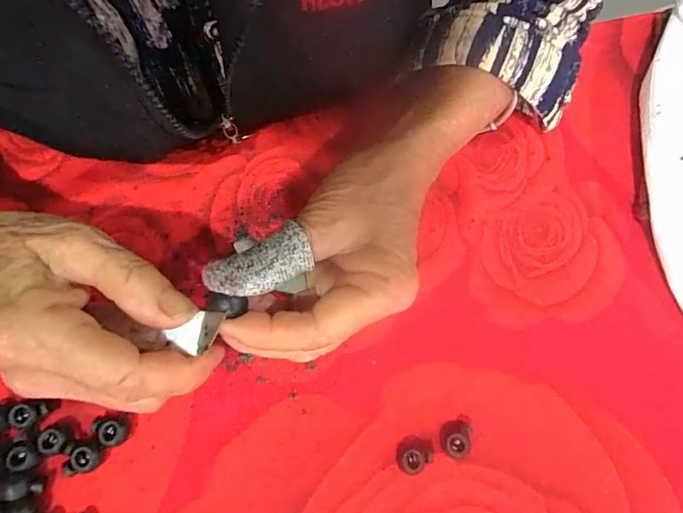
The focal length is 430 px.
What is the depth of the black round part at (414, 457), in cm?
23.0
